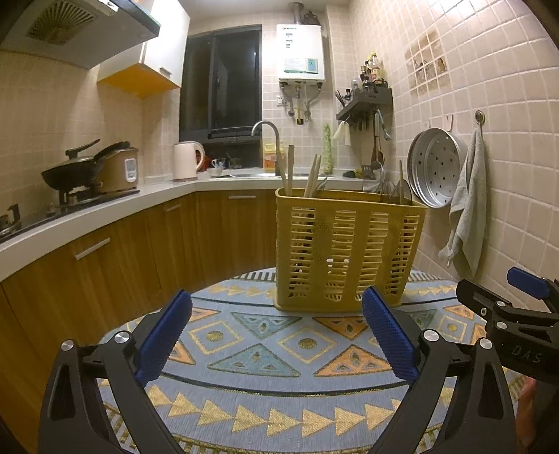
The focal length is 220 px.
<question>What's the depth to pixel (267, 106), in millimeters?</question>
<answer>1530mm</answer>
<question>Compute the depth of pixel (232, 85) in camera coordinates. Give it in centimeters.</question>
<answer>153.6cm</answer>
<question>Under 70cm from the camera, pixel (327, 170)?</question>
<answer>no</answer>
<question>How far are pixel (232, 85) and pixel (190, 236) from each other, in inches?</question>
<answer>50.8in</answer>
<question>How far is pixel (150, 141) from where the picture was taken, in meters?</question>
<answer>1.354m</answer>
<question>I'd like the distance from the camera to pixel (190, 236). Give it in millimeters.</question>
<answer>1109mm</answer>
